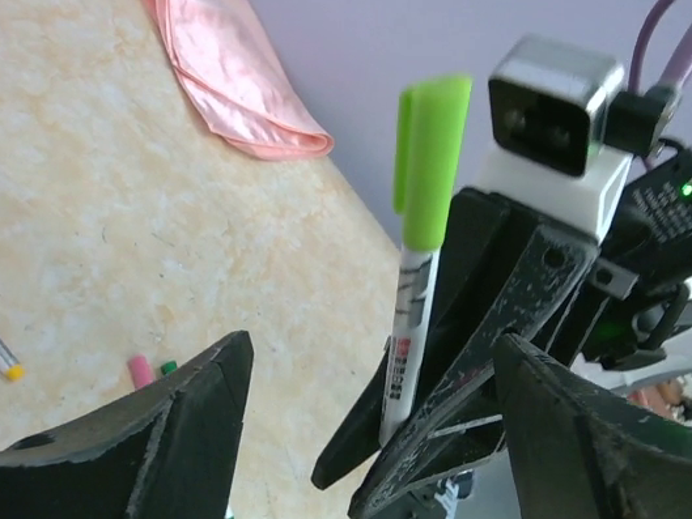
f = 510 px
**In three-dimensional space, how far apart are the spot at <72, 391> and the spot at <20, 264>?
A) 2.7 centimetres
B) 10.1 centimetres
C) 5.2 centimetres**
B

**In three-dimensional space, how far apart are the spot at <276, 128> and the spot at <368, 63>?
A) 35.7 centimetres
B) 9.7 centimetres
C) 68.2 centimetres
D) 18.6 centimetres**
D

**In three-dimensional space, how far apart are the spot at <113, 260> and the spot at <652, 463>?
A) 44.7 centimetres
B) 71.4 centimetres
C) 28.0 centimetres**
A

**Could you estimate how far the spot at <20, 264> is from the camera?
A) 69.9 centimetres
B) 38.2 centimetres
C) 127.8 centimetres**
B

**How far is the spot at <652, 463> from me, looking through this camera?
A) 16.0 centimetres
B) 9.9 centimetres
C) 6.1 centimetres**
C

